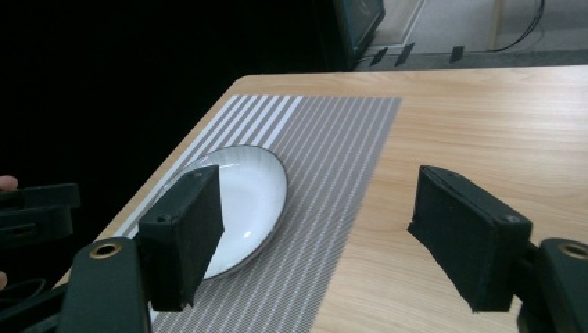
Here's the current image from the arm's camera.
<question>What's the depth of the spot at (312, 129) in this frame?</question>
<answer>Approx. 40.9 cm.</answer>
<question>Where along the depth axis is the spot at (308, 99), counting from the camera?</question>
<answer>Approx. 46.1 cm.</answer>
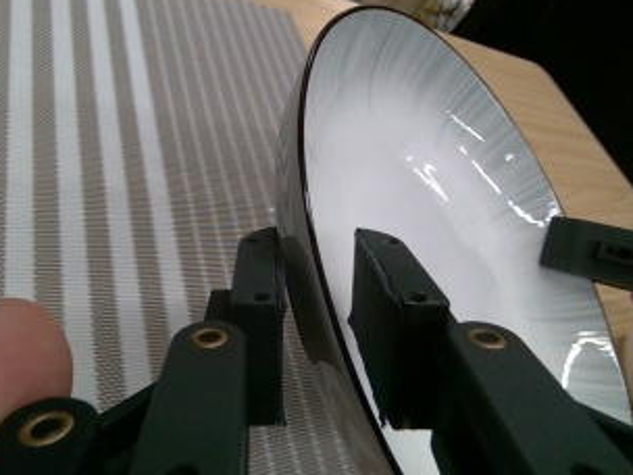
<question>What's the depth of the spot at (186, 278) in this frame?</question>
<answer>Approx. 22.7 cm.</answer>
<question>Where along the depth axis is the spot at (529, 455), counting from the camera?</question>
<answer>Approx. 5.3 cm.</answer>
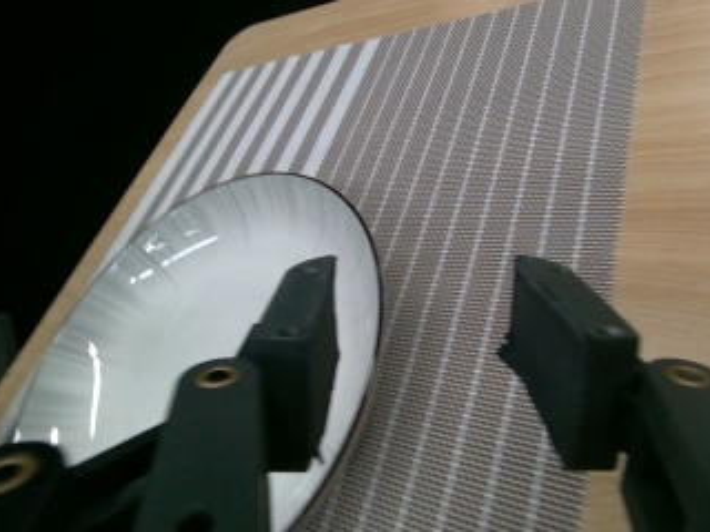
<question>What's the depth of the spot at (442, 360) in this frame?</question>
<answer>Approx. 17.0 cm.</answer>
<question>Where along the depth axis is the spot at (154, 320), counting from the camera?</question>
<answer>Approx. 25.5 cm.</answer>
